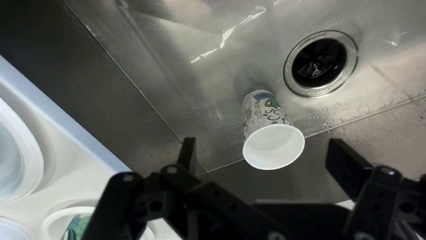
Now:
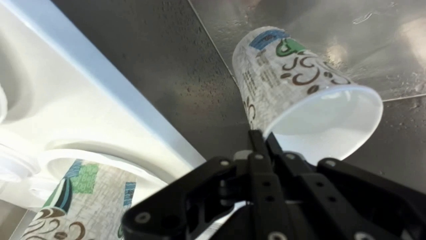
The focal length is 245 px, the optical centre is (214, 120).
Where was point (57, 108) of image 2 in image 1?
[69, 178]
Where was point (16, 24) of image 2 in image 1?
[60, 135]
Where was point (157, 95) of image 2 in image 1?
[132, 162]
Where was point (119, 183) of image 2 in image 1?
hidden
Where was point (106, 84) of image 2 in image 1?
[104, 159]
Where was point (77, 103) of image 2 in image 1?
[83, 173]
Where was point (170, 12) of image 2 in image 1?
[136, 109]
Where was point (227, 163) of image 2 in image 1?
on the gripper
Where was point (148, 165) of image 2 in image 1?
hidden
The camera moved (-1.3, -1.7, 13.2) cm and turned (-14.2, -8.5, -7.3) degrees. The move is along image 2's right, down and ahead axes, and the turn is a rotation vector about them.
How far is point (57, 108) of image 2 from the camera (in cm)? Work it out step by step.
In image 1: (69, 178)
Lens distortion: small
Without the rotation = (69, 178) rotated by (14.2, 8.5, 7.3) degrees = (115, 99)
Parallax in x = 115 − 57 = 58 px
Pixels from centre = 115 − 214 = -99 px
Depth = (focal length × move right − pixels from centre × move ahead) ÷ parallax = (245 × (-1.3) − (-99) × 13.2) ÷ 58 = (-318.5 − (-1306.8)) ÷ 58 = 988.3 ÷ 58 = 17.0 cm
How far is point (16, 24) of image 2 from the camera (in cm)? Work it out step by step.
In image 1: (60, 135)
Lens distortion: small
Without the rotation = (60, 135) rotated by (14.2, 8.5, 7.3) degrees = (107, 58)
Parallax in x = 107 − 16 = 91 px
Pixels from centre = 107 − 214 = -107 px
Depth = (focal length × move right − pixels from centre × move ahead) ÷ parallax = (245 × (-1.3) − (-107) × 13.2) ÷ 91 = (-318.5 − (-1412.4)) ÷ 91 = 1093.9 ÷ 91 = 12.0 cm
